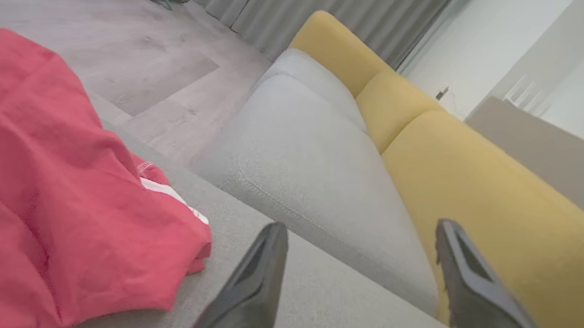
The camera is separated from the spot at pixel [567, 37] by 171 cm.
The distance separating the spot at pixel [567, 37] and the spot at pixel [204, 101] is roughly 180 cm.
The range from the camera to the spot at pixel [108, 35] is 174 cm.
